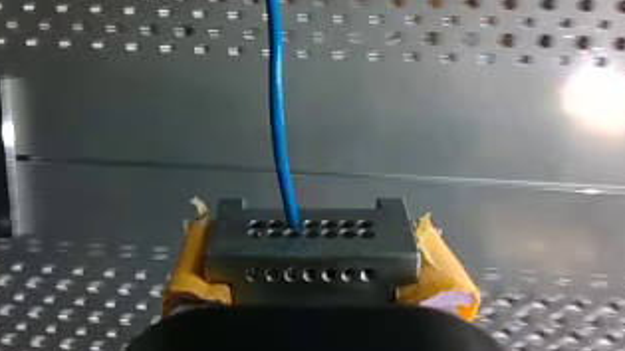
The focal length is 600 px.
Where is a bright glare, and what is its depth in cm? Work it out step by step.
Location: (602, 100)
Edges: (591, 134), (614, 66)
Apparent size = √((614 − 591)² + (134 − 66)²) = 72 px
Real size ≈ 3.8 cm
Depth = focal length × real size ÷ apparent size = 600 × 3.8 ÷ 72 = 31.7 cm
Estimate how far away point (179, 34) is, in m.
0.347
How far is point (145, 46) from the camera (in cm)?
34.7
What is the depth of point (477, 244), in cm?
34.9
